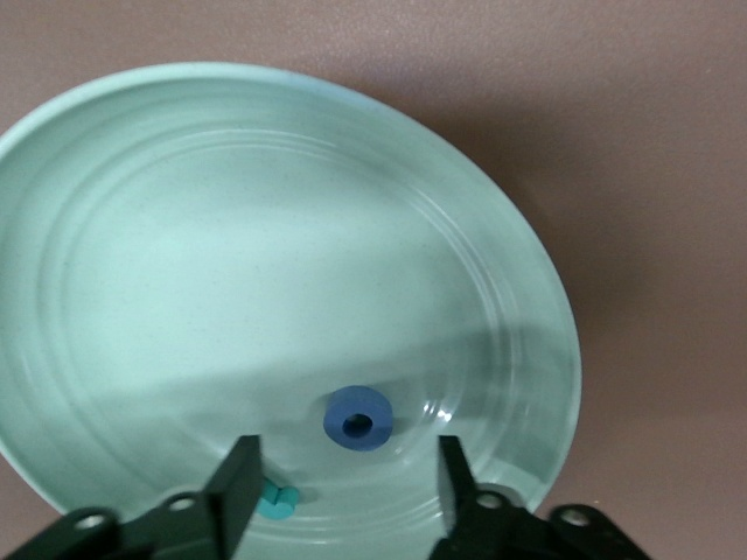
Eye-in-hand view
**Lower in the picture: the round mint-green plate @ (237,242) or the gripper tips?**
The gripper tips

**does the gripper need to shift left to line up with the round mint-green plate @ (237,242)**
Yes

